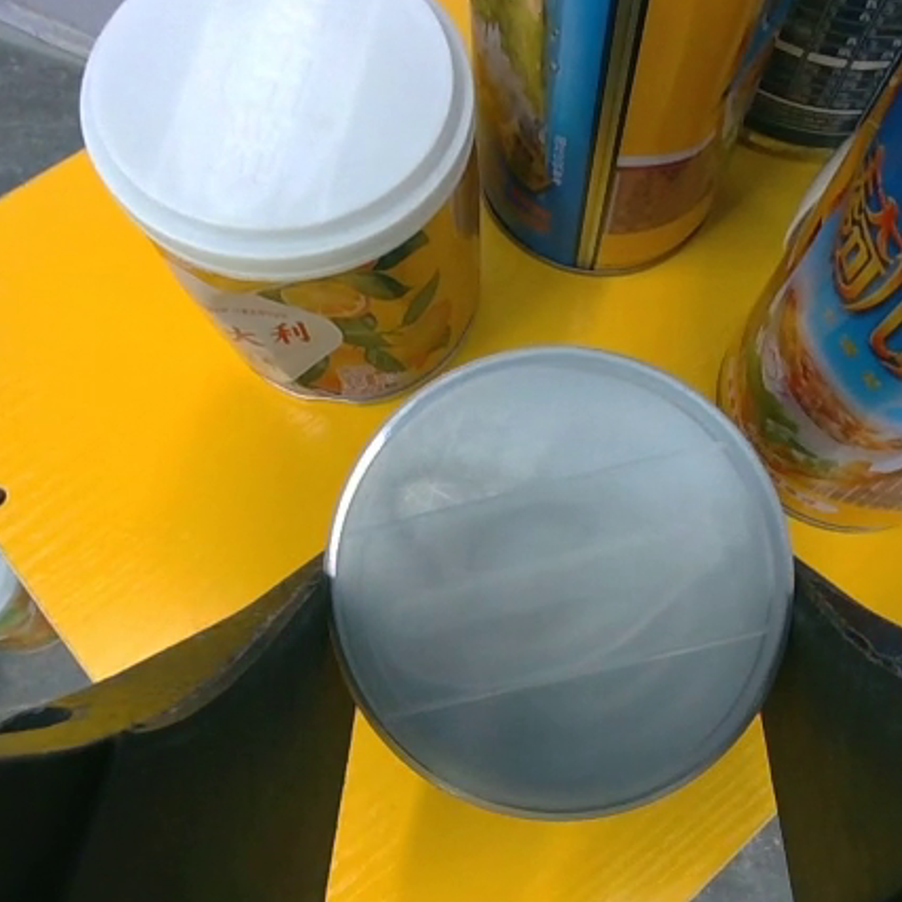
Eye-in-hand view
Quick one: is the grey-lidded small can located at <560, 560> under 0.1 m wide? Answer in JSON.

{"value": true}

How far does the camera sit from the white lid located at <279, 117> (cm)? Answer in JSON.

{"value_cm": 13.5}

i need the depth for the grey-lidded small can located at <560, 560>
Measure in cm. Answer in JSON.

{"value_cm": 11.7}

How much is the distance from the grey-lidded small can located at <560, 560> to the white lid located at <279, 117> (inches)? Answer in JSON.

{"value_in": 3.4}

